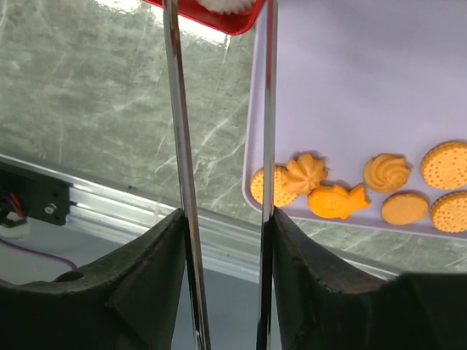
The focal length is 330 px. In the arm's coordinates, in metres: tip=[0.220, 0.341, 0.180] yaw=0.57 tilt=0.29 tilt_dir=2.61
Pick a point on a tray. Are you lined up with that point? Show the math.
Tray: pixel (390, 66)
Spot straight below the gripper: (260, 86)
Error right in the image ≈ 0.101 m
Error up in the image ≈ 0.020 m
Image right, in the arm's axes = (cos(yaw), sin(yaw)) = (cos(0.57), sin(0.57)) = (0.842, 0.540)
Image up, in the arm's axes = (-sin(yaw), cos(yaw)) = (-0.540, 0.842)
Move = error right × image right + error up × image up = 0.101 × (0.842, 0.540) + 0.020 × (-0.540, 0.842) = (0.074, 0.071) m
New position = tip + move = (0.220, 0.341) + (0.074, 0.071) = (0.294, 0.412) m
Length of the move = √(0.074² + 0.071²) = 0.103 m
Lined up (within 0.02 m)? 0.103 ≥ 0.02, so no
